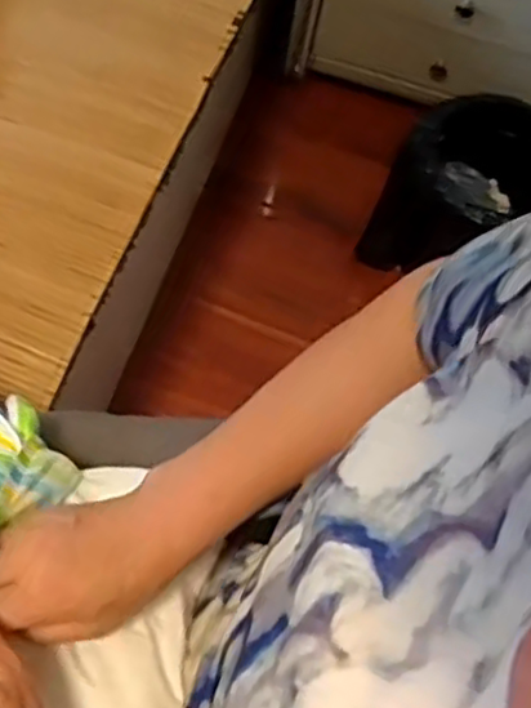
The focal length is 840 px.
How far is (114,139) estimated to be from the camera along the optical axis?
897 mm

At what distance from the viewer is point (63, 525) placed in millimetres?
486

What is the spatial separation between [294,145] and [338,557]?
1182 mm

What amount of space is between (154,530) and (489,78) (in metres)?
1.111

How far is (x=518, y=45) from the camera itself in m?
1.264

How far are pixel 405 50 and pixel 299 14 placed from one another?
0.178 metres

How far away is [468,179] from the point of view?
3.869 ft

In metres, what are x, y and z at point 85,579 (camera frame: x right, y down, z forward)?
(-0.098, 0.121, 0.467)

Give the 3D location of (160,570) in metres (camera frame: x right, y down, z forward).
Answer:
(-0.059, 0.119, 0.481)

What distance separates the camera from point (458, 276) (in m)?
0.446

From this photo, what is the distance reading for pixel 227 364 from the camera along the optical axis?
1.218 m

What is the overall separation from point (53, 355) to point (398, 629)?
53.0 cm

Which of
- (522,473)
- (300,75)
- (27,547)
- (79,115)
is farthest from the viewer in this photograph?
(300,75)

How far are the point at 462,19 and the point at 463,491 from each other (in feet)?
3.508

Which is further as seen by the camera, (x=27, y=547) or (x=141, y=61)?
(x=141, y=61)

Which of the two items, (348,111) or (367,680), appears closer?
(367,680)

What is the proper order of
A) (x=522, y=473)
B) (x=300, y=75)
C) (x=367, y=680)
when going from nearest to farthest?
(x=522, y=473) < (x=367, y=680) < (x=300, y=75)

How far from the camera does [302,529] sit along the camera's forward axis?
37.6 centimetres

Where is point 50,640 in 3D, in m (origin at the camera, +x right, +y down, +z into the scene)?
(-0.122, 0.161, 0.492)

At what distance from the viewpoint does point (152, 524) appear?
486 mm

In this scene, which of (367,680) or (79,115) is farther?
(79,115)

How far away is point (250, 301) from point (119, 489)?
0.703m

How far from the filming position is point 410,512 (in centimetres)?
34.0
